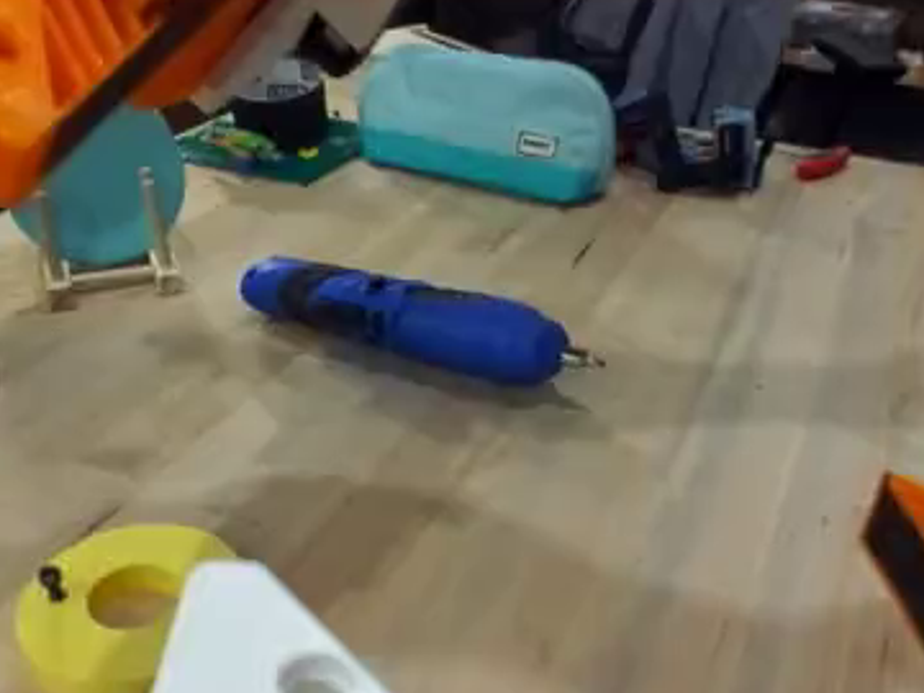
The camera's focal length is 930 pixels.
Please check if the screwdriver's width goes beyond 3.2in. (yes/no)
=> No.
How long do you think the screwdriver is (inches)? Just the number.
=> 8.4
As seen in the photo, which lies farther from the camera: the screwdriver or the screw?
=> screwdriver
